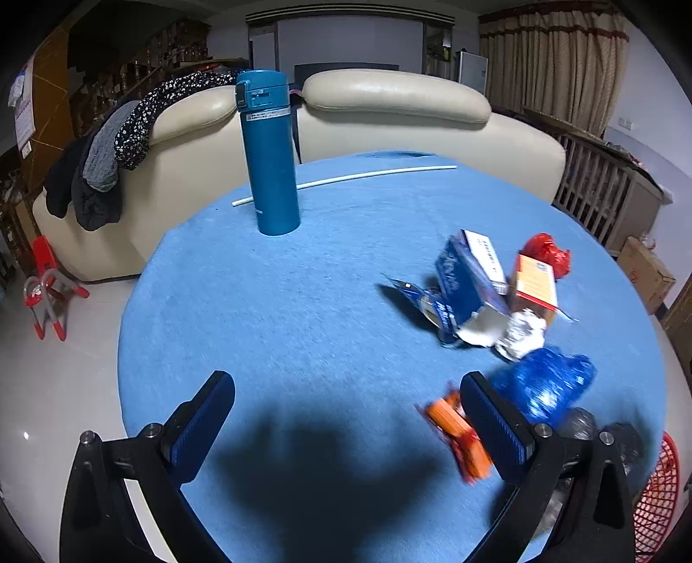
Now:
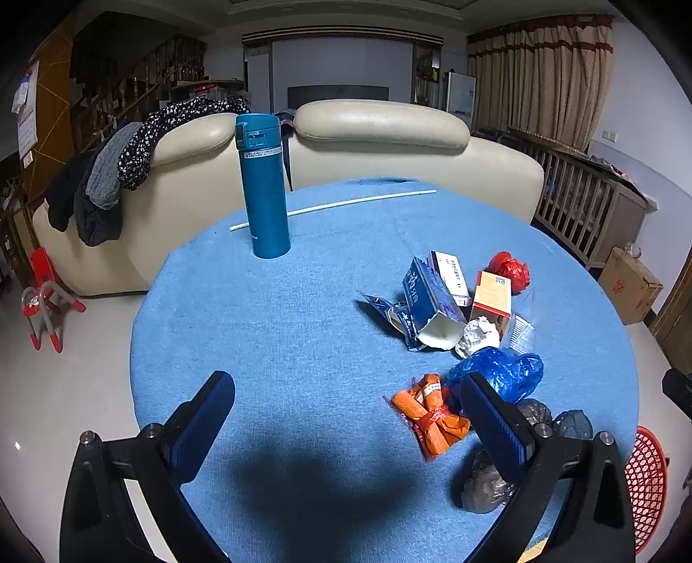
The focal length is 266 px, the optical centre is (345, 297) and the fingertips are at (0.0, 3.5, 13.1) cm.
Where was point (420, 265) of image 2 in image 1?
[458, 246]
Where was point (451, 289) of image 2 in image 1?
[488, 274]
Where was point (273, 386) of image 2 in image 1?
[280, 391]
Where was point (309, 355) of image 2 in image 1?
[324, 353]
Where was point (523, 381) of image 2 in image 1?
[576, 389]
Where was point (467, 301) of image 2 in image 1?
[506, 289]
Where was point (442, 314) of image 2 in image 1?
[490, 307]
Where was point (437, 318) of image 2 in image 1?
[484, 312]
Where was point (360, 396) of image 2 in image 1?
[387, 405]
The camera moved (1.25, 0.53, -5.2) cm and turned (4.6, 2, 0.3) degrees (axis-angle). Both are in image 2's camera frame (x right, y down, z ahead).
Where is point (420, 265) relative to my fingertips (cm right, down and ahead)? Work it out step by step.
Same point in image 1: (458, 246)
Lens distortion: too large to triangulate
Depth by eye: about 27.8 cm
Right of the camera: about 8.1 cm
Down from the camera: about -3.4 cm
Offset = (right, down, depth) - fingertips = (8.1, -3.4, 27.8) - (0.0, 3.5, 13.1) = (8.1, -6.9, 14.7) cm
Would closing now pinch that exact spot? no
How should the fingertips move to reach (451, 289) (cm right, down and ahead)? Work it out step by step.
Same point in image 1: (488, 274)
Lens distortion: too large to triangulate
Depth by eye: about 32.9 cm
Right of the camera: about 13.9 cm
Down from the camera: about -1.0 cm
Offset = (right, down, depth) - fingertips = (13.9, -1.0, 32.9) - (0.0, 3.5, 13.1) = (13.9, -4.5, 19.8) cm
Would closing now pinch that exact spot? no
